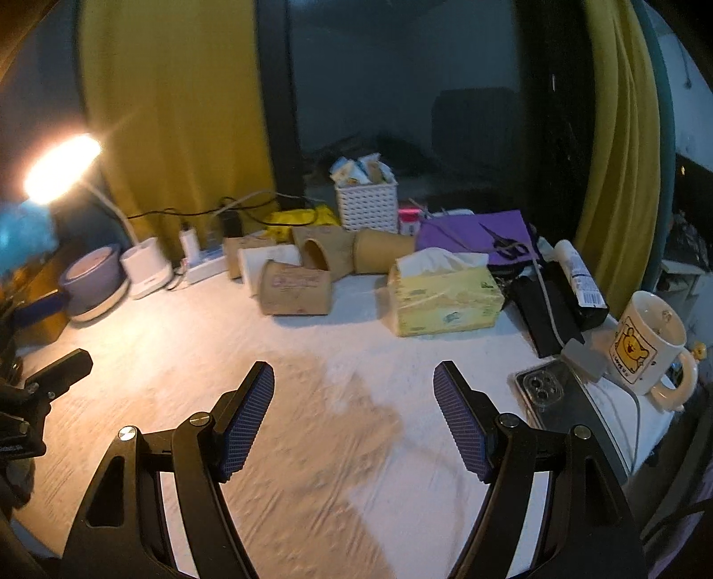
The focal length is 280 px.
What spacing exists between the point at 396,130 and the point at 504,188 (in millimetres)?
542

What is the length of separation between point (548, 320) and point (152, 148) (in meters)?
0.668

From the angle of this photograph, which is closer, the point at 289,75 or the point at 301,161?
the point at 289,75

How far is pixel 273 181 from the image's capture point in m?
0.482

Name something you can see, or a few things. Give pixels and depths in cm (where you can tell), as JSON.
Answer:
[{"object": "white cup", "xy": [267, 261]}, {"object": "lit desk lamp", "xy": [60, 167]}, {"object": "brown printed cup", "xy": [296, 293], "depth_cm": 31.1}, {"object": "power strip", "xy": [203, 264], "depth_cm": 43.7}, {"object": "purple bowl", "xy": [91, 278]}, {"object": "yellow tissue pack", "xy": [443, 292], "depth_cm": 27.6}]

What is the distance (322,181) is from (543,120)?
2.478ft

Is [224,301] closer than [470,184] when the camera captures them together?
Yes

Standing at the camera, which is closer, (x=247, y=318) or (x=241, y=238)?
(x=247, y=318)

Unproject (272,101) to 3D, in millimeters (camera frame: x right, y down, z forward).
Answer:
(-155, -363, 413)

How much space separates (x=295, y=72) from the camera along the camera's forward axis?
40.2cm

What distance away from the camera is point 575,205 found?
0.633m

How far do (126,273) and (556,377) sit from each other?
28.19 inches

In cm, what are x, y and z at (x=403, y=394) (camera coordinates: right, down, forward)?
(4.6, 9.6, 23.9)

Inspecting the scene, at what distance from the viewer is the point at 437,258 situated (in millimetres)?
298

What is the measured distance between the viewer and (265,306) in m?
0.316

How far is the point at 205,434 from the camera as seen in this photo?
0.066 m

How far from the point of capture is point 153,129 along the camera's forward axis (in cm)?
32.8

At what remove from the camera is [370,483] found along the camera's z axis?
173mm
